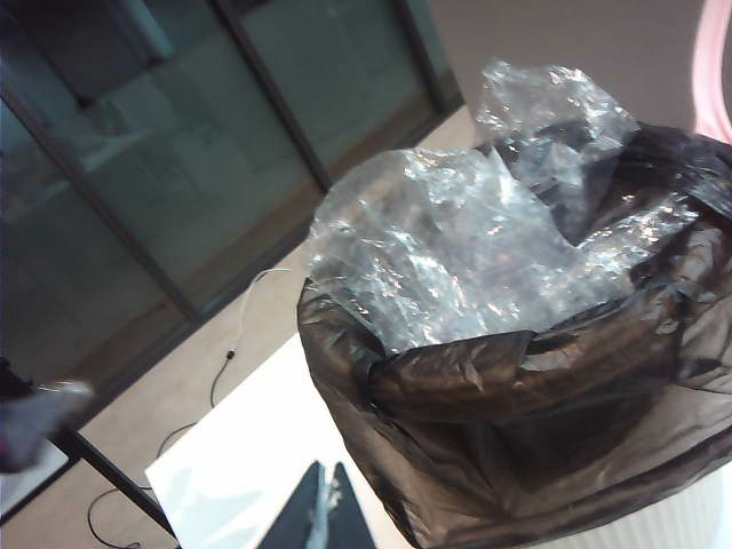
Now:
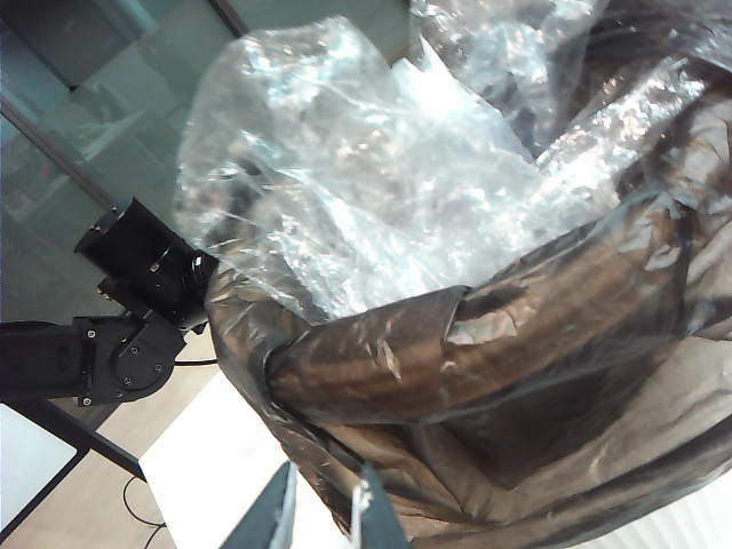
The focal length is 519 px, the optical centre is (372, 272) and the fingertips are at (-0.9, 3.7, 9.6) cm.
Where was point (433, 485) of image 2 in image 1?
[479, 481]
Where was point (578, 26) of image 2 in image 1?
[609, 155]
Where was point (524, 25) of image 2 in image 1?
[569, 148]
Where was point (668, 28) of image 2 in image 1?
[674, 170]
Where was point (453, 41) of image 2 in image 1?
[507, 145]
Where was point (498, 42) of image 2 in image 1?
[544, 153]
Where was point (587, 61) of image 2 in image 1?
[614, 177]
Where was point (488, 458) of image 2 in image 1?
[523, 464]
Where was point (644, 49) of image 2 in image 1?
[656, 181]
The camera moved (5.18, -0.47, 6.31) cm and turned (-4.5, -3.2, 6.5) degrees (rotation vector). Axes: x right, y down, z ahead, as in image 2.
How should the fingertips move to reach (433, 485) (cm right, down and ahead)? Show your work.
Match in image 1: (479, 481)
Lens distortion: small
Without the rotation = (479, 481) rotated by (4.5, 3.2, -6.5) degrees = (527, 423)
Parallax in x = 527 - 433 = 94 px
Pixels from centre = 527 - 372 = 155 px
Depth = (focal length · move right - pixels from centre · move ahead) / parallax = (519 · 5.18 - 155 · 6.31) / 94 = (2688.42 - 978.05) / 94 = 1710.37 / 94 = 18.2 cm
Right of the camera = (x - centre x) · depth / focal length = (433 - 372) · 18.2 / 519 = 2.1 cm
Down from the camera = (y - centre y) · depth / focal length = (485 - 272) · 18.2 / 519 = 7.5 cm
Offset = (right, down, depth) - fingertips = (2.1, 7.5, 18.2) - (-0.9, 3.7, 9.6) = (3.0, 3.8, 8.6) cm
Would the fingertips close on that exact spot? no
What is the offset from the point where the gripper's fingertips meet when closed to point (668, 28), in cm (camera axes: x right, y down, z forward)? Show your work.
Match in image 1: (674, 170)
Lens distortion: small
Without the rotation = (674, 170) rotated by (4.5, 3.2, -6.5) degrees = (704, 85)
Parallax in y = 85 - 28 = 57 px
Pixels from centre = 85 - 272 = -187 px
Depth = (focal length · move down - pixels from centre · move ahead) / parallax = (519 · (-0.47) - (-187) · 6.31) / 57 = (-243.93 - (-1179.97)) / 57 = 936.04 / 57 = 16.4 cm
Right of the camera = (x - centre x) · depth / focal length = (668 - 372) · 16.4 / 519 = 9.4 cm
Down from the camera = (y - centre y) · depth / focal length = (28 - 272) · 16.4 / 519 = -7.7 cm
Offset = (right, down, depth) - fingertips = (9.4, -7.7, 16.4) - (-0.9, 3.7, 9.6) = (10.3, -11.4, 6.8) cm
Would the fingertips close on that exact spot? no
